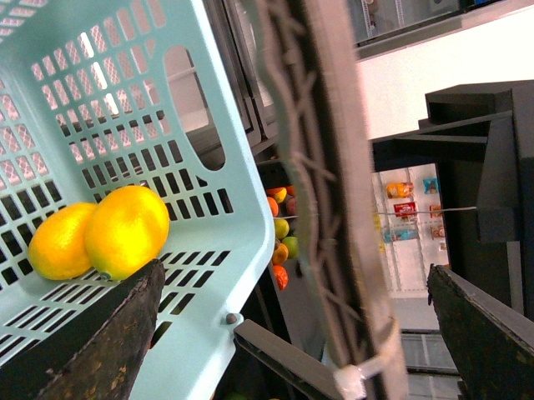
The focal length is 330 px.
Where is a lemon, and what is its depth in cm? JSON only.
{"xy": [58, 256], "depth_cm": 27.7}
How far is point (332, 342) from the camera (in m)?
0.090
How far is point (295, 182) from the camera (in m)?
0.084
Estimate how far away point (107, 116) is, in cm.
30.5
